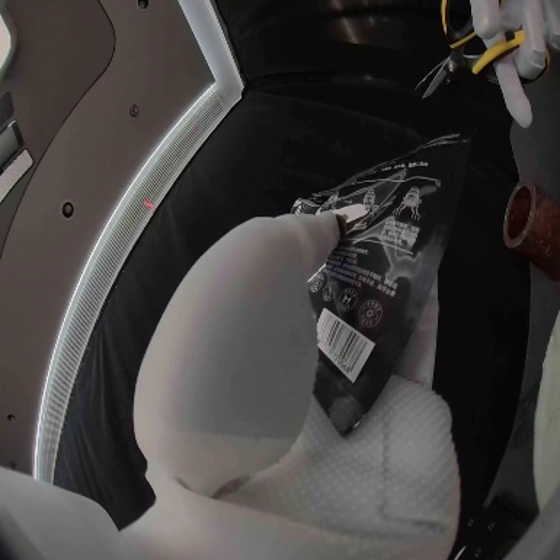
[INFO] point (195, 67) z-depth: 92.4 cm
[INFO] camera range gap point (170, 138) over point (294, 157): 19.6 cm
[INFO] depth to point (143, 79): 74.2 cm
[INFO] camera depth of point (191, 130): 111.9 cm
[INFO] point (205, 224) observed depth: 91.0 cm
[INFO] point (207, 176) depth (from camera): 104.7 cm
[INFO] point-to-point distance point (207, 176)–point (294, 157): 53.5 cm
